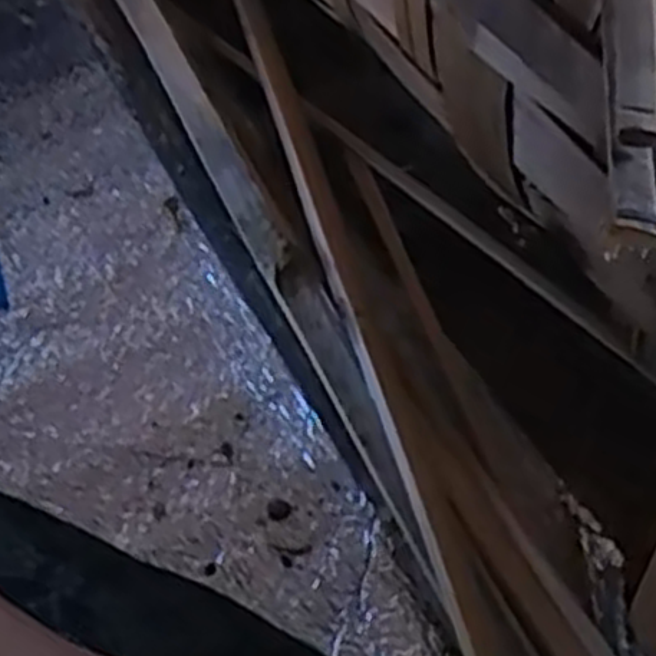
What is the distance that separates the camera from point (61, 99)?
0.751 meters

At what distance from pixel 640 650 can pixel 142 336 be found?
333 mm

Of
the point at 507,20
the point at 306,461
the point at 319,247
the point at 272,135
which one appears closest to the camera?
the point at 507,20

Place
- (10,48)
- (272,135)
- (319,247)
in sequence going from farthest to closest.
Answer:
(10,48)
(272,135)
(319,247)

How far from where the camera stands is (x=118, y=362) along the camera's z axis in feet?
2.030

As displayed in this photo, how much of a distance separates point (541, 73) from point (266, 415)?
0.245 metres

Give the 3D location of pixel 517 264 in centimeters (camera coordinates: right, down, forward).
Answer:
(11.9, -4.0, 65.2)

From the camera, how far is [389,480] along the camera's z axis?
542 millimetres

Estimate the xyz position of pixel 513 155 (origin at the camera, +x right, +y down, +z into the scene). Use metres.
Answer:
(0.098, -0.091, 0.548)

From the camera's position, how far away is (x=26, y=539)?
16.31 inches

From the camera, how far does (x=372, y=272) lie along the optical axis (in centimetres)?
66.0

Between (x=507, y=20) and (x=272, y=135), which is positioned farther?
(x=272, y=135)

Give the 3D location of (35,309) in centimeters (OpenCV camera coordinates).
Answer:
(-17.7, -1.1, 63.5)

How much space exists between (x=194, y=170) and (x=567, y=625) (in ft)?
1.214

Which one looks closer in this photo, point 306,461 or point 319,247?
point 306,461

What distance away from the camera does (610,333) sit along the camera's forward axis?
2.022 feet

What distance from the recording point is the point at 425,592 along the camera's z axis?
1.712ft

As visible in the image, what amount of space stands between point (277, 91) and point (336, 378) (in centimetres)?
24.1

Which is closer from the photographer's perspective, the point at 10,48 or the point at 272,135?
the point at 272,135

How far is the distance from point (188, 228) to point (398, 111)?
0.676 ft

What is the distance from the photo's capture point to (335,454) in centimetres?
57.2

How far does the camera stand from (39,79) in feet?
2.516

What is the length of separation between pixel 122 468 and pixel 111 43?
13.55 inches
